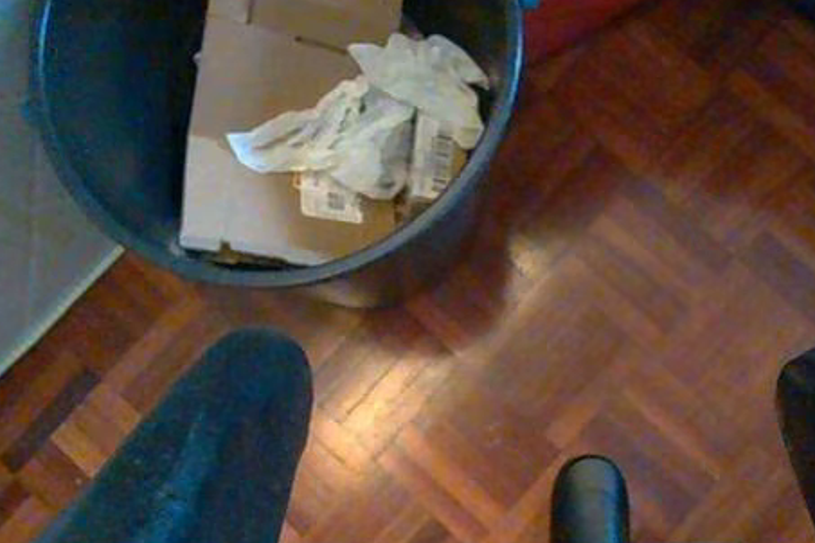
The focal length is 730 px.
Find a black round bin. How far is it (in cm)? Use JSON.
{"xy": [123, 4], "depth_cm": 46.9}
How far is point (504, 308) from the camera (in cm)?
67.9
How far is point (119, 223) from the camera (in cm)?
42.0
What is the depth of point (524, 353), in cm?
67.3
